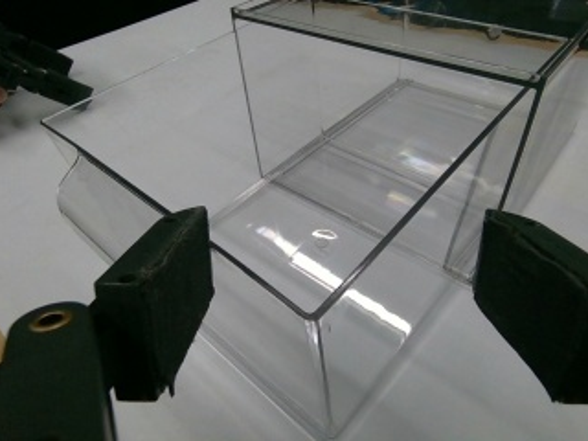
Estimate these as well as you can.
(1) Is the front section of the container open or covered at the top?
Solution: Open at the top
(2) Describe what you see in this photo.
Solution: A clear plastic container sits on a pale tabletop, with a lower section in front and a taller section behind. Two dark gripper fingers come in from the left and right edges of the view. Another dark object is partly visible at the upper left.
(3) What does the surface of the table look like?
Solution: It is plain and pale, with no obvious pattern.
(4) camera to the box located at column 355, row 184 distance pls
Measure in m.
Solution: 0.273
